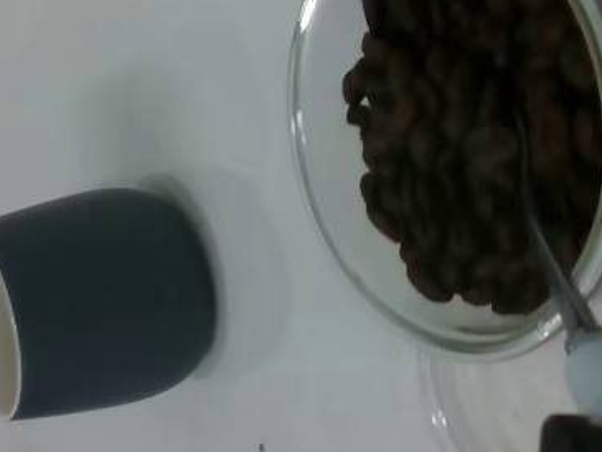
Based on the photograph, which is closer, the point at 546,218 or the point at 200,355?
the point at 546,218

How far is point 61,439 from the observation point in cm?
60.0

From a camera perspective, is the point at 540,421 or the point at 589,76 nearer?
the point at 589,76

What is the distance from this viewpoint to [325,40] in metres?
0.226

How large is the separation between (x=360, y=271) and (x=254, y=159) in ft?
0.517

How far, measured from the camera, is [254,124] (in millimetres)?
371

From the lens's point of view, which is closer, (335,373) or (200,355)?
(335,373)

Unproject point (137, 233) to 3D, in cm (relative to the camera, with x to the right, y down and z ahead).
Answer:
(-6.5, 0.3, 39.7)

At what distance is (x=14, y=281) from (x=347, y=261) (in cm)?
17.8

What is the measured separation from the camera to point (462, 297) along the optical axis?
0.670 ft

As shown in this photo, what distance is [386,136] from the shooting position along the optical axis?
213mm

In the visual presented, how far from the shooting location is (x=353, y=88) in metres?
0.221

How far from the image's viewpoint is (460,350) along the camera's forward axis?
200 mm

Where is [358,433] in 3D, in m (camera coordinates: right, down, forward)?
(0.020, 0.073, 0.355)

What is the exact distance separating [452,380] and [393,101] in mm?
128

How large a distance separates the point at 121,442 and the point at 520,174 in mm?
385

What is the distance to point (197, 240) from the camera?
41.9cm
